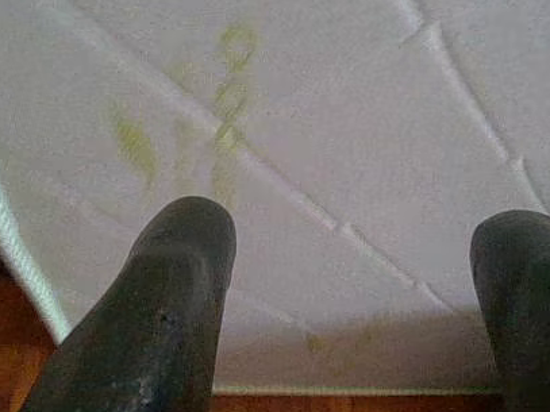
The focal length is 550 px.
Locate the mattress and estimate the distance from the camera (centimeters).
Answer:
(447, 53), 20.5 centimeters

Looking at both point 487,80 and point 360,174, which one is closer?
point 487,80

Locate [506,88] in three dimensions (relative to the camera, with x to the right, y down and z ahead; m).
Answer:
(0.095, -0.049, 0.221)

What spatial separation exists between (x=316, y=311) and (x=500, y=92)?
242 mm

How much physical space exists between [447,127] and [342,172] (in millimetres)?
54

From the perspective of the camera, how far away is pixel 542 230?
8.5cm

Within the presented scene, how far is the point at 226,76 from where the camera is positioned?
0.213 metres

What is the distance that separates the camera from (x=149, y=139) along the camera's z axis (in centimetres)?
24.4

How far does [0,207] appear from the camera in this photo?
284 mm

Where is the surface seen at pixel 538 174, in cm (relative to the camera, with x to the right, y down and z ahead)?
(13.5, -1.6, 27.4)

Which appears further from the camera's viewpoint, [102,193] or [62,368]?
[102,193]

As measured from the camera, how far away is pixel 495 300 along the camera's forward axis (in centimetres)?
9.0

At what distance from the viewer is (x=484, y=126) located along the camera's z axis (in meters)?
0.241

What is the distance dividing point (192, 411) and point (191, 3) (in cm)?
14.8

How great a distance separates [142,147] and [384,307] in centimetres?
24.1

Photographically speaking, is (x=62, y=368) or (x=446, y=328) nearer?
(x=62, y=368)

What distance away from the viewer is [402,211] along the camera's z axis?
0.299 meters

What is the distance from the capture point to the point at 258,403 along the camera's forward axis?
2.050 feet
